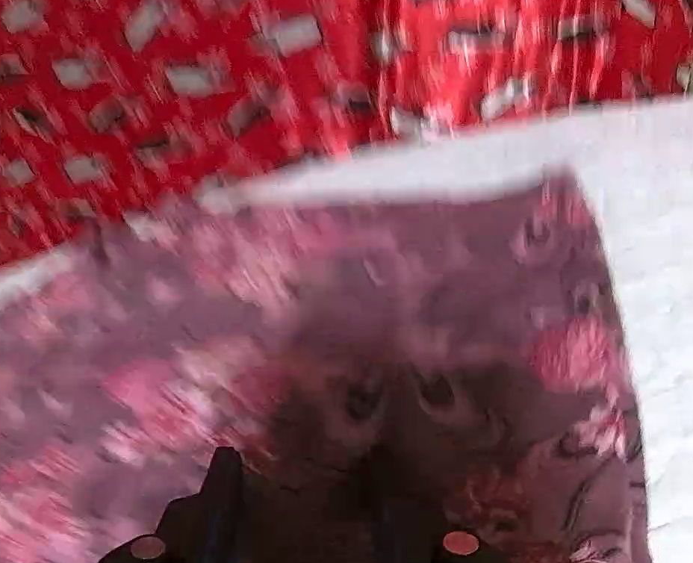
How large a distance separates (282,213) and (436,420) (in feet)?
0.46

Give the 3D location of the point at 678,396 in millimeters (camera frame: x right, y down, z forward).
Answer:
(108, 32, 116)

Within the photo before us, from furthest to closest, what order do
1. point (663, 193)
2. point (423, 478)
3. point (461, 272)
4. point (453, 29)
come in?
point (453, 29) > point (663, 193) > point (461, 272) > point (423, 478)

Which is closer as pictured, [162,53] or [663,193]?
[663,193]

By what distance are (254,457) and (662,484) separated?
4.96 inches

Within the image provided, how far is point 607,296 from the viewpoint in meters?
0.14

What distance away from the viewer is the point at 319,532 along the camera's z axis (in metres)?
0.11

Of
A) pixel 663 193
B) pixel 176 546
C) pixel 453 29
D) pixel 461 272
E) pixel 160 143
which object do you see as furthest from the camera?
pixel 160 143

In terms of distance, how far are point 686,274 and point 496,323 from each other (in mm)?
91

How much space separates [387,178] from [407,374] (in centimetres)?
15.5

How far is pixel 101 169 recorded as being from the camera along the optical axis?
0.38 m

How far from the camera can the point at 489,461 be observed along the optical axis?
0.363 ft

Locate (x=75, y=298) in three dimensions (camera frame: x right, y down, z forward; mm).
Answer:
(-159, 6, 237)

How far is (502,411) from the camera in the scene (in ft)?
0.39

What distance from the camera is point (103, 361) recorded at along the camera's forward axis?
192mm

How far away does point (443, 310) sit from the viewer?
0.15 metres

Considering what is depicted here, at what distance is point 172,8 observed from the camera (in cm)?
29.0

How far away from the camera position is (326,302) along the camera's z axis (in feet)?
0.56

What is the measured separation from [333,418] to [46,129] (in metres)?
0.40

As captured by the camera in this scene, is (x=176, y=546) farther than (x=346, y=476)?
No

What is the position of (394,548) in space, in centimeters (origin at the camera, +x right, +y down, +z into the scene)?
(1.0, 5.0, 7.6)

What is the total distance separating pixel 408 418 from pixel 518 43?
0.31 metres

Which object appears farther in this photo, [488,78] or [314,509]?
[488,78]
